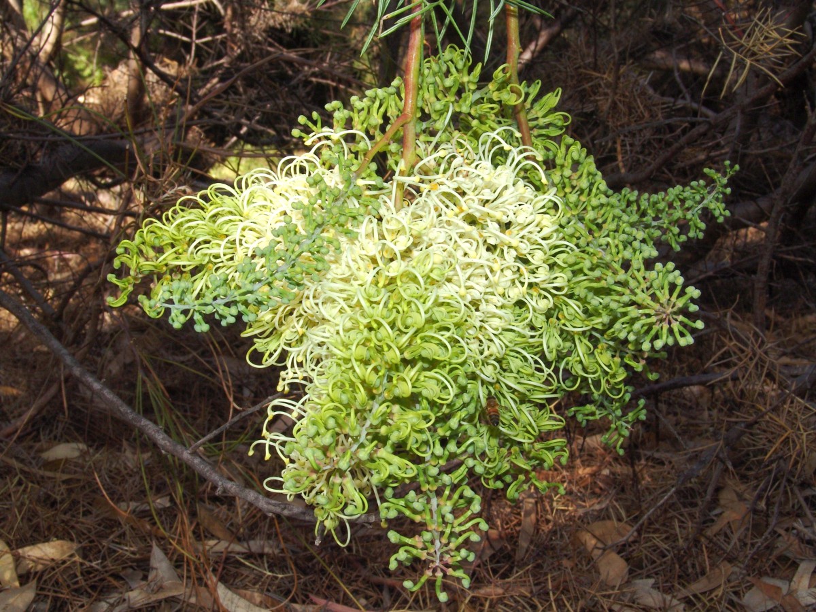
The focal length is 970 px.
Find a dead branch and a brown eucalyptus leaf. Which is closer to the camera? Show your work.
Dead branch: at (547, 36), depth ~ 85.2 cm
Brown eucalyptus leaf: at (44, 555), depth ~ 66.9 cm
Comparison: 66.9 < 85.2
Closer to the camera: brown eucalyptus leaf
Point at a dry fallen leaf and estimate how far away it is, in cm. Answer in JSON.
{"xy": [526, 528], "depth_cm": 72.9}
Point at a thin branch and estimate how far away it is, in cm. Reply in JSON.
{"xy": [234, 421], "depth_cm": 51.1}
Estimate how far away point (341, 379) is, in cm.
41.4
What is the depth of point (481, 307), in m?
0.44
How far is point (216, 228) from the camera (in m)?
0.45
